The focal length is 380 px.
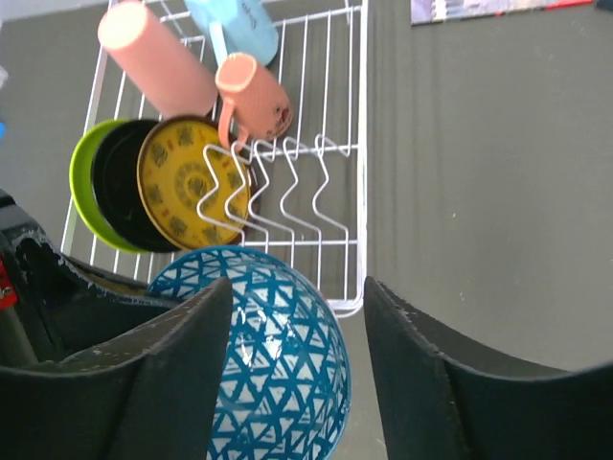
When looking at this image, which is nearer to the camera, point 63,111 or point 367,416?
point 367,416

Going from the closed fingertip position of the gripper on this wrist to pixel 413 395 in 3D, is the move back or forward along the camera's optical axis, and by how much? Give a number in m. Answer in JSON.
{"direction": "back", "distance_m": 0.067}

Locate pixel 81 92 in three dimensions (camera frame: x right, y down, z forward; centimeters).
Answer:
(-35.3, -22.1, 58.3)

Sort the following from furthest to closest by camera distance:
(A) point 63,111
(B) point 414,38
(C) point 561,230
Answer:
1. (A) point 63,111
2. (B) point 414,38
3. (C) point 561,230

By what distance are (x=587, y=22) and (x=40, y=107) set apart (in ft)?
2.513

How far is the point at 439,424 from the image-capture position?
6.7 cm

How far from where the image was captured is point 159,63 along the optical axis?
16.08 inches

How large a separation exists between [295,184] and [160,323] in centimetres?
36.9

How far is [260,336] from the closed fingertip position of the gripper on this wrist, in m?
0.074

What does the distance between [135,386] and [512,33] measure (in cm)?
52.8

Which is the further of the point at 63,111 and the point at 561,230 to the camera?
the point at 63,111

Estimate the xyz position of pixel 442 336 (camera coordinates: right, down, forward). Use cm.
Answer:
(3.2, 2.4, 8.7)

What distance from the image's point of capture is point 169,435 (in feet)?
0.258

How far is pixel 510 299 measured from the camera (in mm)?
372

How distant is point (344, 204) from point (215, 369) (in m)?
0.334

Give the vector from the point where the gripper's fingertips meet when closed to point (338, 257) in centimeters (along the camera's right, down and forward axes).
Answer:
(4.0, 0.7, 27.5)

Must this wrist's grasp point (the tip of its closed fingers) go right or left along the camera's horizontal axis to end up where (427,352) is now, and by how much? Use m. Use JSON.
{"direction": "right", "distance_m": 0.029}

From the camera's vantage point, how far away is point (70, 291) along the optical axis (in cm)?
14.7

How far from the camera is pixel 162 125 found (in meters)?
0.373

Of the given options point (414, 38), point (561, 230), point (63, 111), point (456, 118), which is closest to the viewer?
point (561, 230)

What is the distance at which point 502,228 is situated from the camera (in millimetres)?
389

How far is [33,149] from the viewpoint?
1.907ft

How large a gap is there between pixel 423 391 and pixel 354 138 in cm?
40.5

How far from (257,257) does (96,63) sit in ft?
1.890

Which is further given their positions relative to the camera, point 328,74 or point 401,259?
point 328,74

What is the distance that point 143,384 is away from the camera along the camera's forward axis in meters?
0.066

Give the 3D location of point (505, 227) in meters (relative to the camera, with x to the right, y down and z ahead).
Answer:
(0.207, -0.006, 0.389)
